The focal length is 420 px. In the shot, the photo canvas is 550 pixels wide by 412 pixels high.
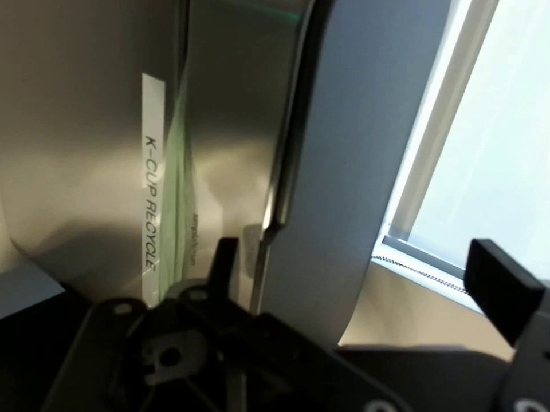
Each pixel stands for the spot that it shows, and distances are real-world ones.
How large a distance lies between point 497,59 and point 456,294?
0.39 meters

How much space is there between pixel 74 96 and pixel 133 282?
0.320ft

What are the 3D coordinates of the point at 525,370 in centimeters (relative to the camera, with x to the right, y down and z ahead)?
(4.7, 3.1, 7.9)

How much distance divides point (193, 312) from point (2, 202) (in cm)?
25.1

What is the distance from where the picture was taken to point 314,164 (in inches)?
5.89

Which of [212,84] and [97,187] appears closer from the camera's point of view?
[212,84]

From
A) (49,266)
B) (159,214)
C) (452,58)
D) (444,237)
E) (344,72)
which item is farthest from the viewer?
(444,237)

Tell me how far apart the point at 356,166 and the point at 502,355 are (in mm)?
681

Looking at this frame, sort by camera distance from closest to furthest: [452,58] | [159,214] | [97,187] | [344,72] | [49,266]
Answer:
1. [344,72]
2. [159,214]
3. [97,187]
4. [49,266]
5. [452,58]

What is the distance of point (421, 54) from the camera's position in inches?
7.32

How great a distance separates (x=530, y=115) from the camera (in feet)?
2.17

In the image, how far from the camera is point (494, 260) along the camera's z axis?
0.14 meters

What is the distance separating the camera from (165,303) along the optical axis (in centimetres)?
11.9

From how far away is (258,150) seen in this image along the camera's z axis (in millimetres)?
143

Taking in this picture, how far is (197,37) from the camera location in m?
0.14

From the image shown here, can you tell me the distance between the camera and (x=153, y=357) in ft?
0.36

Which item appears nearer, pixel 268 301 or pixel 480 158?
pixel 268 301

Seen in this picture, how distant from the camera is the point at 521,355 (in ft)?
0.28

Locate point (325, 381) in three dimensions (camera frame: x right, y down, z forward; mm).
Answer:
(9, 31, 75)

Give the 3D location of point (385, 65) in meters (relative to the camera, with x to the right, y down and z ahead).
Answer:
(0.043, -0.054, 0.162)

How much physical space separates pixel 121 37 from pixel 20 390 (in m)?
0.23

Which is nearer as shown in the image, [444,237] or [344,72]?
[344,72]

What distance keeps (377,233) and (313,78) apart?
0.14m
